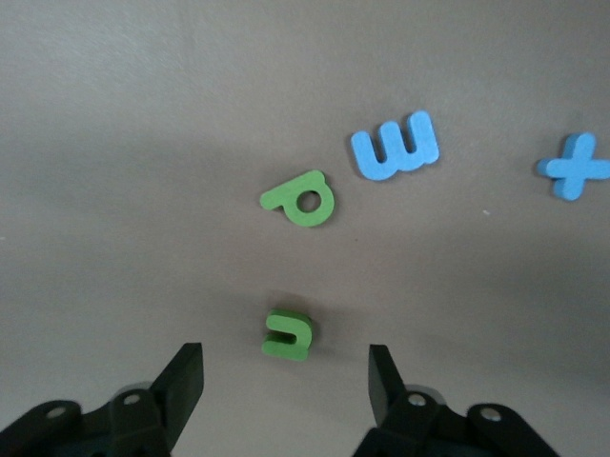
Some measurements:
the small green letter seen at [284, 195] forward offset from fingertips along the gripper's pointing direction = 1.4 centimeters
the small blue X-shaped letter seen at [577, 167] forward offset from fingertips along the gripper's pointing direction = 0.9 centimeters
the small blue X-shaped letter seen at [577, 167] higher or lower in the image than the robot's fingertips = higher
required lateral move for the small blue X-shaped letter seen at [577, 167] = right
